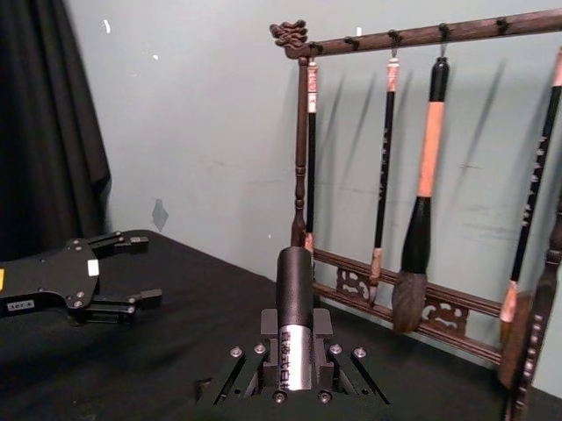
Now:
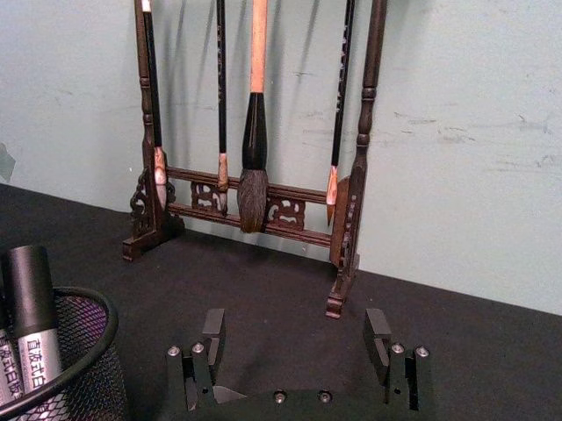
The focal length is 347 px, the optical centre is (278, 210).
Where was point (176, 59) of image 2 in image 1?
[326, 142]
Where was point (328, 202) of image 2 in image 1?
[503, 318]
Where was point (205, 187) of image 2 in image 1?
[352, 274]
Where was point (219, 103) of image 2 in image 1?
[380, 201]
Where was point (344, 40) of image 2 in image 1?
[540, 152]
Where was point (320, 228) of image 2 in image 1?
[483, 336]
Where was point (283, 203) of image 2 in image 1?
[441, 305]
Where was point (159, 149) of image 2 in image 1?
[310, 235]
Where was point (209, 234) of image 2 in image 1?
[342, 310]
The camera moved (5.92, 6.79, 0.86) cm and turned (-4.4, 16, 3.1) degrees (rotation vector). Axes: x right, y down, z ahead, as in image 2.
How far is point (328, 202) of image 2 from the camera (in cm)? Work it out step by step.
In image 1: (503, 318)
Lens distortion: small
Without the rotation = (503, 318) rotated by (4.4, -16, -3.1) degrees = (385, 270)
Shift in y = 270 - 202 = 68 px
Pixels from centre = 270 - 210 = 60 px
Depth = (focal length * move down - pixels from centre * move ahead) / shift = (347 * 6.79 - 60 * 0.86) / 68 = (2356.13 - 51.6) / 68 = 2304.53 / 68 = 33.9 cm
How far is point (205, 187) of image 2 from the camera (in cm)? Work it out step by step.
In image 1: (352, 274)
Lens distortion: small
Without the rotation = (352, 274) rotated by (4.4, -16, -3.1) degrees = (256, 244)
Shift in y = 244 - 187 = 57 px
Pixels from centre = 244 - 210 = 34 px
Depth = (focal length * move down - pixels from centre * move ahead) / shift = (347 * 6.79 - 34 * 0.86) / 57 = (2356.13 - 29.24) / 57 = 2326.89 / 57 = 40.8 cm
